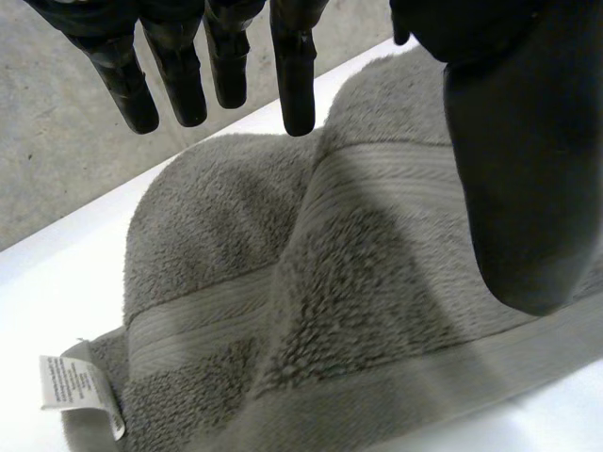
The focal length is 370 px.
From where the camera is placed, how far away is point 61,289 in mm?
390

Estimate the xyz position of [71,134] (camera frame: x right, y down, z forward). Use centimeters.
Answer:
(-35.5, -14.6, 56.3)

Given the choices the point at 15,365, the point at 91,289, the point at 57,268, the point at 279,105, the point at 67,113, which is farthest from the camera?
the point at 279,105

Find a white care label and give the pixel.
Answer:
(81, 392)

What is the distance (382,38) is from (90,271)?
2.474 ft

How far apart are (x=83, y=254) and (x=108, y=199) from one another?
0.162m

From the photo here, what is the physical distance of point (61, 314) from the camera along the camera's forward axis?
1.148ft

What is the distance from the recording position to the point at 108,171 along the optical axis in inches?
23.86

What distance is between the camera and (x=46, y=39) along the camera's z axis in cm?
51.6

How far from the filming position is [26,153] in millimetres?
541

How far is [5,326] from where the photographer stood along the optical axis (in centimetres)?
37.0

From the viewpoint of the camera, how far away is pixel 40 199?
566mm

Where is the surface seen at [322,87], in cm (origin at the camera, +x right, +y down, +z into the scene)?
(3.8, -26.7, 69.3)

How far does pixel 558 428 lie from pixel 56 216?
66.4cm

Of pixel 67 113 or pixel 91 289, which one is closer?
pixel 91 289

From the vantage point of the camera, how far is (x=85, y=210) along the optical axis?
57.7cm

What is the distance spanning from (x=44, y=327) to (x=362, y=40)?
0.771 metres

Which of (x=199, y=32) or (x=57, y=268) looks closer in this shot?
(x=57, y=268)
